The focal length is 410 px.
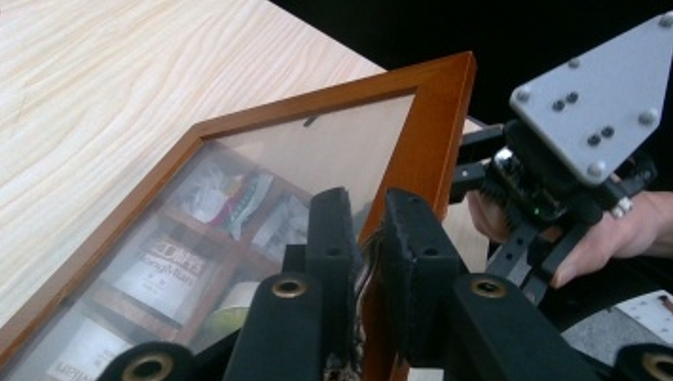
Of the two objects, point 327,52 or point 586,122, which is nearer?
point 586,122

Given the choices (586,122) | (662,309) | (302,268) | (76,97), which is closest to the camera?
(302,268)

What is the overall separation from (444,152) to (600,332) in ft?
5.27

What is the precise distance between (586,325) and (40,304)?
1620 mm

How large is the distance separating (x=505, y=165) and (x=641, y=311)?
163.8 centimetres

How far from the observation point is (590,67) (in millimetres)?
188

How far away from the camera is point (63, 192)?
285mm

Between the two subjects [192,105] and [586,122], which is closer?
[586,122]

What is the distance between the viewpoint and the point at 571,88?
18.6cm

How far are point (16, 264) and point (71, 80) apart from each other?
16.6cm

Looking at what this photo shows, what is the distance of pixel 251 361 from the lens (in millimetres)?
57

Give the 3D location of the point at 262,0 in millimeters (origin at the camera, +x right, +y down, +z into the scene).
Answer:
(-93, -236, 512)

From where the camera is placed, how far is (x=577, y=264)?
9.14 inches

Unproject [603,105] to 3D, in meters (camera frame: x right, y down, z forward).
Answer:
(0.116, -0.037, 0.181)

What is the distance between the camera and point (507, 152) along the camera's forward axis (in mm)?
236

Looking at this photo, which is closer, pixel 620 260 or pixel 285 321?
pixel 285 321

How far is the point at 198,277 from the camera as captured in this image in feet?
0.65

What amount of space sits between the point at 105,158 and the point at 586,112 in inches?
12.43

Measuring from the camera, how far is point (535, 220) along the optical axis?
225 millimetres

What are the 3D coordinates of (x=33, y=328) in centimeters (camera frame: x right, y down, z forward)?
(-15.4, 7.0, 20.2)

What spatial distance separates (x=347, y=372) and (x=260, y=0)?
0.52m

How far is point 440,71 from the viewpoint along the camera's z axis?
205mm

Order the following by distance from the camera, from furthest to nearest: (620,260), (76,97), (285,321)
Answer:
(620,260), (76,97), (285,321)
